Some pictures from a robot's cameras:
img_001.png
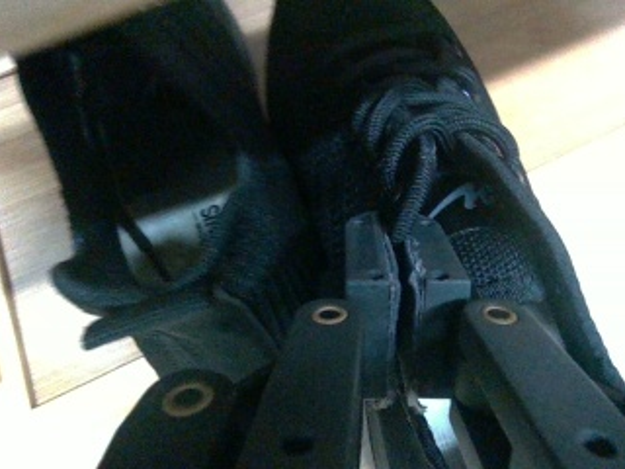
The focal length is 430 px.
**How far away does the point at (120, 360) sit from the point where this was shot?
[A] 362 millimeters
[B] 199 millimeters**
[B] 199 millimeters

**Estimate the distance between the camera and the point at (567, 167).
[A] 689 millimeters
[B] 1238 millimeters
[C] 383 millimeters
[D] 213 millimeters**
[D] 213 millimeters

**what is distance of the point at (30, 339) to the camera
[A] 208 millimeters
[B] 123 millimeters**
[A] 208 millimeters

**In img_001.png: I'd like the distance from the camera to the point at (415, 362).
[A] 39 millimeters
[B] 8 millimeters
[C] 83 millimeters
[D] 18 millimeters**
[C] 83 millimeters

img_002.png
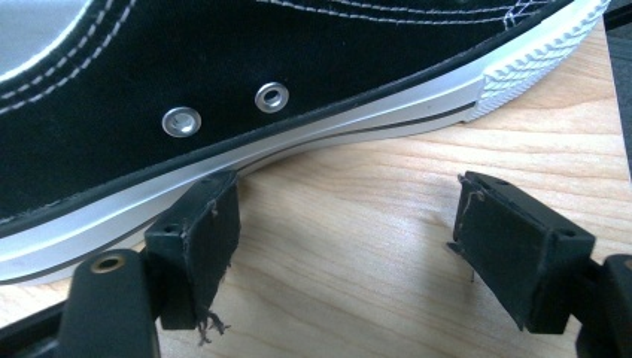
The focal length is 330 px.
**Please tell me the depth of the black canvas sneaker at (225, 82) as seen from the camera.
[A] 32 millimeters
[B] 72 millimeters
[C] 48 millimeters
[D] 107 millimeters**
[B] 72 millimeters

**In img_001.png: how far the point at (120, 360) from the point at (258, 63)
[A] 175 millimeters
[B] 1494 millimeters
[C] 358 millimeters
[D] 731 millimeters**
[A] 175 millimeters

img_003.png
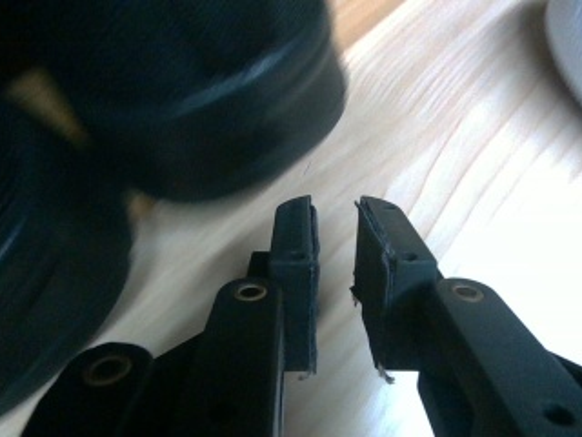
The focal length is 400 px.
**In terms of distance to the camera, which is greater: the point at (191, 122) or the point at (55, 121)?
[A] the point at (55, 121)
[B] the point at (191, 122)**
[A] the point at (55, 121)

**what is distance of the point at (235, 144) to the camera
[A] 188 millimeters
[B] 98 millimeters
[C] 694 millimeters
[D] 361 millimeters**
[B] 98 millimeters

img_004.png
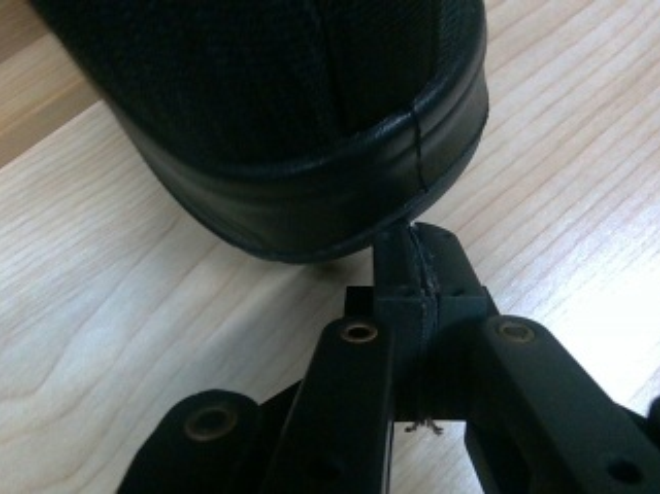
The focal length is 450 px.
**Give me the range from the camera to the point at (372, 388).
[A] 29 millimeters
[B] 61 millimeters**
[B] 61 millimeters

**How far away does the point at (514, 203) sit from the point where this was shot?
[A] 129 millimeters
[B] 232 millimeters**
[A] 129 millimeters

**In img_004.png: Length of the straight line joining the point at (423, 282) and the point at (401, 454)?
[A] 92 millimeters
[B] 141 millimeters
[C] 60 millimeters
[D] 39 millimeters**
[C] 60 millimeters

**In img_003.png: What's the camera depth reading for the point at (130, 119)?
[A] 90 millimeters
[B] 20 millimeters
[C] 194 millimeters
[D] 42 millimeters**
[A] 90 millimeters

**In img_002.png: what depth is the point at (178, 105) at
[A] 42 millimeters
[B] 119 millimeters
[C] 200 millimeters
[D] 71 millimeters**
[D] 71 millimeters

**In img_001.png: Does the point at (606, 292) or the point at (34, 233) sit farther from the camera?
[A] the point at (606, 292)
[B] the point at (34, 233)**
[B] the point at (34, 233)

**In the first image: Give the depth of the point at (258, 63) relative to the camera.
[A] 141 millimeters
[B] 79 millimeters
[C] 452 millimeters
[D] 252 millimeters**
[D] 252 millimeters

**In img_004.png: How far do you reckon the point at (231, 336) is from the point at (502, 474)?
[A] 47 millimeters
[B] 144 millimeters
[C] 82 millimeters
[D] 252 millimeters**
[C] 82 millimeters

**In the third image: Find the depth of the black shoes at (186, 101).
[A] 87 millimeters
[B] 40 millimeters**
[A] 87 millimeters

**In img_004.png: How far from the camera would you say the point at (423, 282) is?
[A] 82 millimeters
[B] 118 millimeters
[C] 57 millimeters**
[A] 82 millimeters

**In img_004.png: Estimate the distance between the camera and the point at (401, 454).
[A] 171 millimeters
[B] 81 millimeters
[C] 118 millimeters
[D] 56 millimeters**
[C] 118 millimeters

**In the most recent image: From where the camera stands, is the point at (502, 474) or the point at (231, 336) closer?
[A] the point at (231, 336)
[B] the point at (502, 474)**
[B] the point at (502, 474)

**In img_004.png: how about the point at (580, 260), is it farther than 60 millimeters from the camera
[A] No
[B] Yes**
[B] Yes

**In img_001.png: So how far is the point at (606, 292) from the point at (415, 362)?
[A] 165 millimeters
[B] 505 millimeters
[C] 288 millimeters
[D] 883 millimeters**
[A] 165 millimeters

